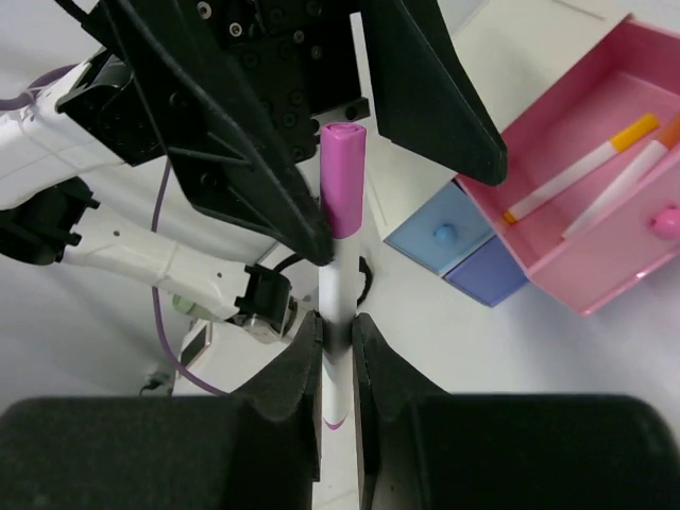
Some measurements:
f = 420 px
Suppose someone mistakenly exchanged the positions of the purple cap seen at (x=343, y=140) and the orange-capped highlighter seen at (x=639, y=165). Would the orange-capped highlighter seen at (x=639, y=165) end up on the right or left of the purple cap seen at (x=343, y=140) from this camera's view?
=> left
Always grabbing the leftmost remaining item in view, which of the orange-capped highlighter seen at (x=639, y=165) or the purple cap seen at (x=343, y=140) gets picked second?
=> the orange-capped highlighter
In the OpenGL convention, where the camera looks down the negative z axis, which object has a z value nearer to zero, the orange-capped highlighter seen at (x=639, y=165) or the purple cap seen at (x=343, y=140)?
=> the purple cap
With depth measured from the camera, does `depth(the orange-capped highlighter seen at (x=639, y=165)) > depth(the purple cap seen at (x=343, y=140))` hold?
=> yes
